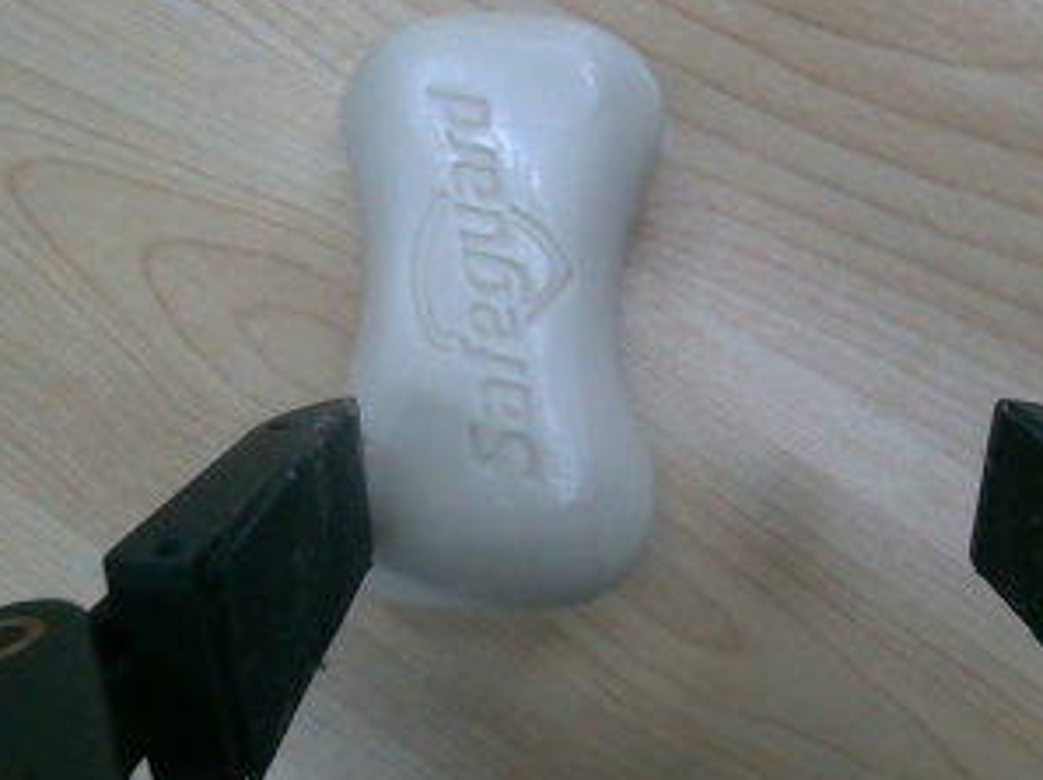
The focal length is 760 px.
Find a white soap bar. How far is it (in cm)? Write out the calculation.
Position in the image: (502, 103)
Endpoints: (365, 309), (617, 309)
Size in pixels = 617 - 365 = 252 px
Actual size ~ 3.6 cm
Distance = focal length * actual size / size in pixels = 760 * 3.6 / 252 = 10.9 cm
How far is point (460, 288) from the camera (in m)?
0.10
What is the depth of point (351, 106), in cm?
11.5
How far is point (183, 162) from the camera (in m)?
0.14
